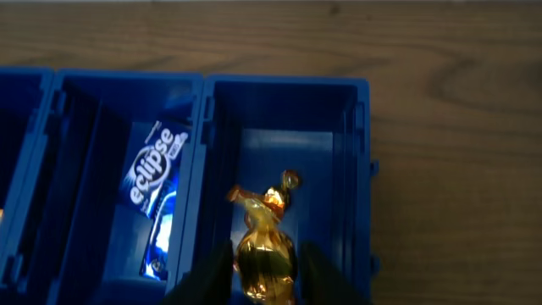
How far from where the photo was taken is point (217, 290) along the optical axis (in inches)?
2.65

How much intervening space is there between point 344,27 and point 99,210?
10.73 inches

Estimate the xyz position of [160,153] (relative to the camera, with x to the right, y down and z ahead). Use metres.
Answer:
(-0.085, -0.001, 0.216)

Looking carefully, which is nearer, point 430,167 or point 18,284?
point 18,284

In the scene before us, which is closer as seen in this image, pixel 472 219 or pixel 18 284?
pixel 18 284

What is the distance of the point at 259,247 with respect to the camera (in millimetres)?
86

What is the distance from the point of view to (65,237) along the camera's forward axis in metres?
0.19

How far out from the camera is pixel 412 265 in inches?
8.52

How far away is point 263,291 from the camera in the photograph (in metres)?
0.08

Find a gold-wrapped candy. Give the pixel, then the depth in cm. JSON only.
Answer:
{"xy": [263, 241], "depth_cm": 8.7}

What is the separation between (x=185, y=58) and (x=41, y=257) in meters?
0.20

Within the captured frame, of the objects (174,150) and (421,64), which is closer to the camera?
(174,150)

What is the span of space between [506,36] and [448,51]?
0.06 metres

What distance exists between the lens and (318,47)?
0.27m

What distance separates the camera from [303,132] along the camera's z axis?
0.799 feet

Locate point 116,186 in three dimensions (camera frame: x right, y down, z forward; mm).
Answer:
(-131, 27, 236)

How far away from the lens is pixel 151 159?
0.710 ft

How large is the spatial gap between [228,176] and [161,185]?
51 millimetres
